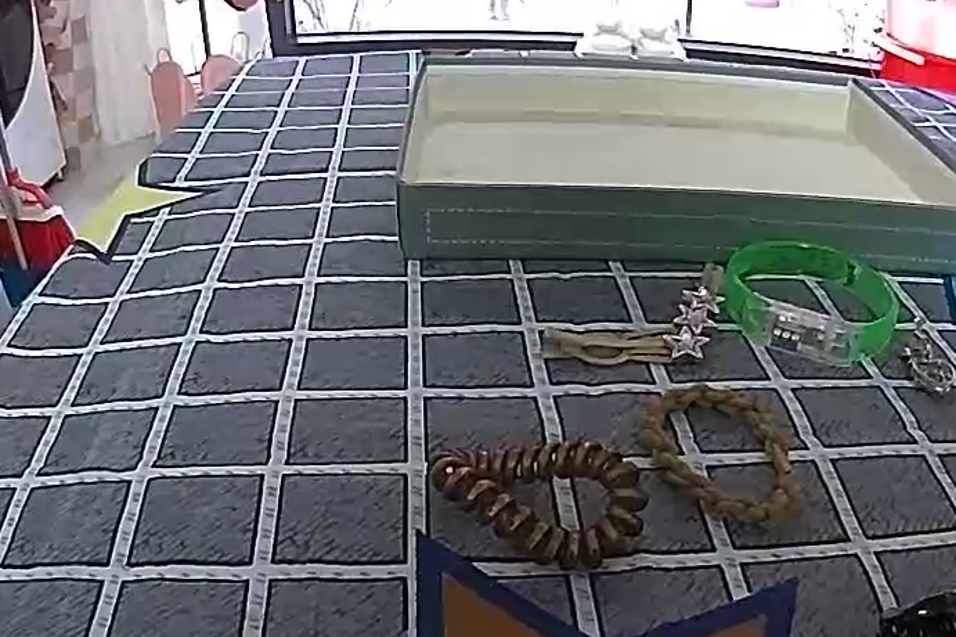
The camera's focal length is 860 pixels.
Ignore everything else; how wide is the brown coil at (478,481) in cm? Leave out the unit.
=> 4.7
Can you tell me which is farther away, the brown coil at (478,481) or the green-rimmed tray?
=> green-rimmed tray
